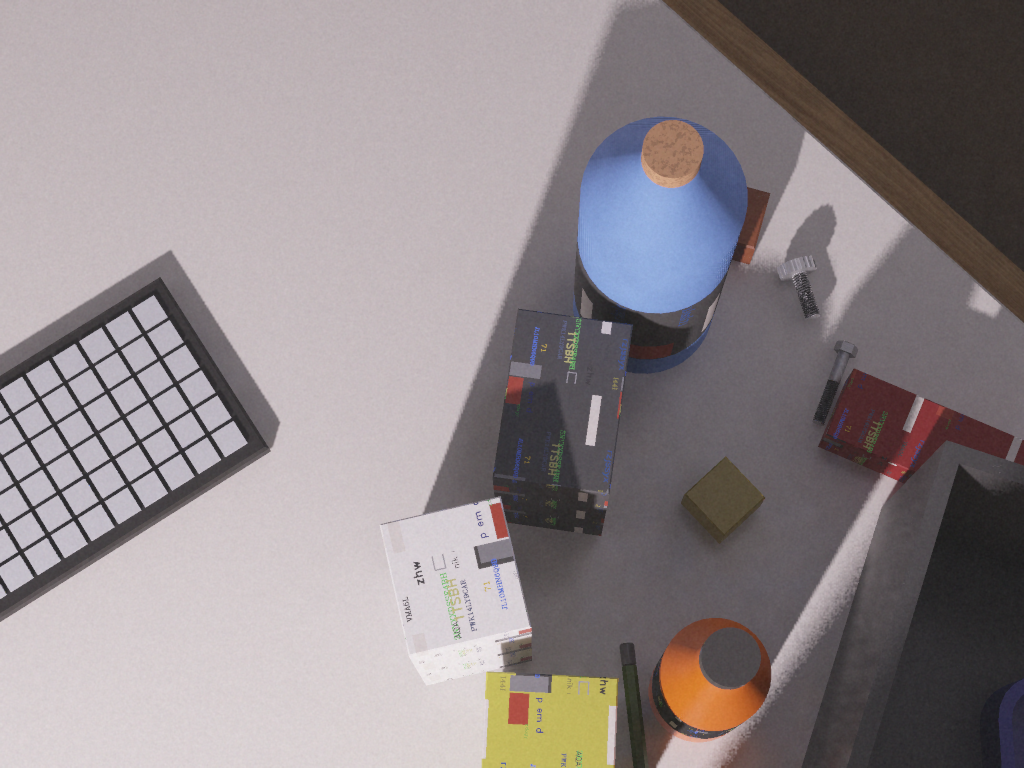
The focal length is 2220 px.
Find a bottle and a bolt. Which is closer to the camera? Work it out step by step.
Bottle: pixel (709, 680), depth ≈ 112.5 cm
Bolt: pixel (801, 282), depth ≈ 138.0 cm
Compare the depths: 112.5 < 138.0
Answer: bottle
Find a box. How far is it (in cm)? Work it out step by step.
Position in the image: (561, 421)
Opposite edges: (502, 414), (617, 430)
Size in pixels = √((617 − 502)² + (430 − 414)²) = 116 px
Physical size ≈ 6.4 cm
Distance = focal length × physical size / size in pixels = 2220 × 6.4 / 116 = 122.5 cm
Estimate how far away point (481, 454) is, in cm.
137.6
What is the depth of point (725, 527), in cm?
132.9
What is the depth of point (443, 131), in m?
1.420
